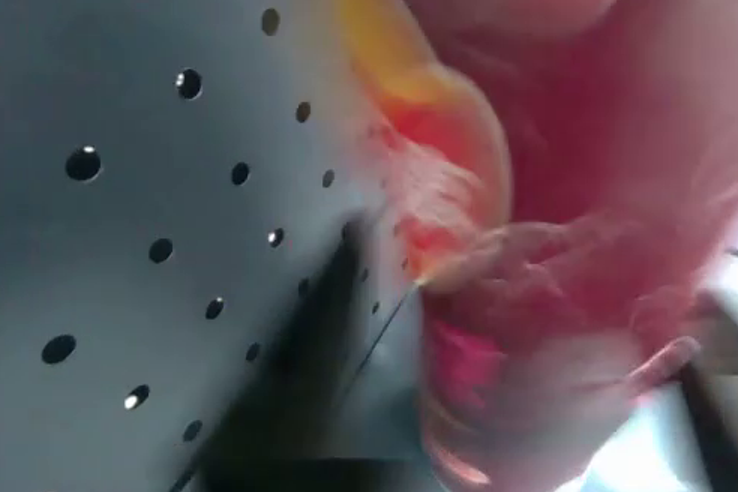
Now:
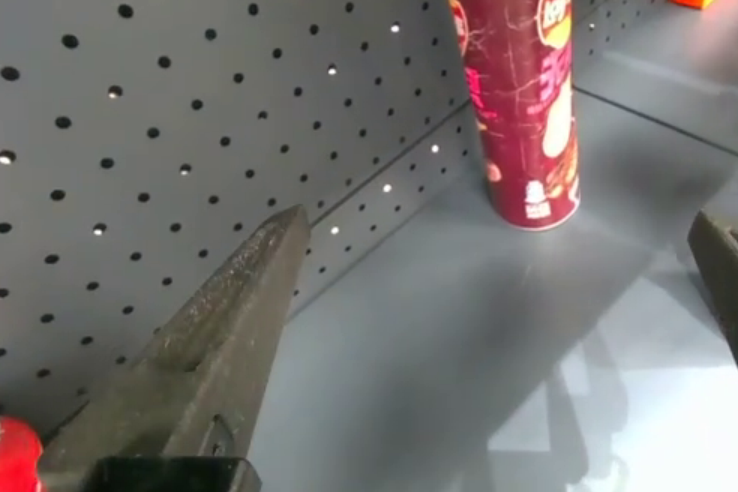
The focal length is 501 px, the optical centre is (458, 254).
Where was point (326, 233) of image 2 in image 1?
out of view
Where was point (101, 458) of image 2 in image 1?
on the gripper
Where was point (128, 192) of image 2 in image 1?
out of view
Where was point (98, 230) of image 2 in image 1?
out of view
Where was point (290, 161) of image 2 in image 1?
out of view
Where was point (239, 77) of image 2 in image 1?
out of view
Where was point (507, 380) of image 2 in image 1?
out of view
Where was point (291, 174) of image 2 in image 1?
out of view
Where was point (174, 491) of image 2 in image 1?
on the gripper
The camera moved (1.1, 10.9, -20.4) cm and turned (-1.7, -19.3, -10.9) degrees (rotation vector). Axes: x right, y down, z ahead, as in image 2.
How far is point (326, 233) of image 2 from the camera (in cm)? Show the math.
Match in image 1: out of view, so can't triangulate
Depth by eye ≈ 34.5 cm
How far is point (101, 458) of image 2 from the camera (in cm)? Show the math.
Match in image 1: it moves with the camera, so can't triangulate
Depth by eye ≈ 6.2 cm
